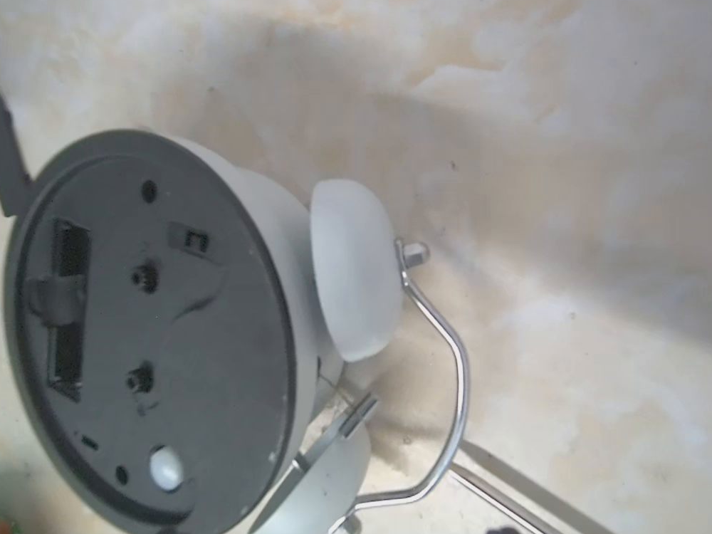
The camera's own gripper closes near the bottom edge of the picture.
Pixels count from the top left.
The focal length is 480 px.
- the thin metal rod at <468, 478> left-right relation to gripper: Right
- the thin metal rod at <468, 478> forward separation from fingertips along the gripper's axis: 4.9 cm
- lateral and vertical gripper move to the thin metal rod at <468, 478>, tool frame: 3.8 cm to the right, 4.4 cm down
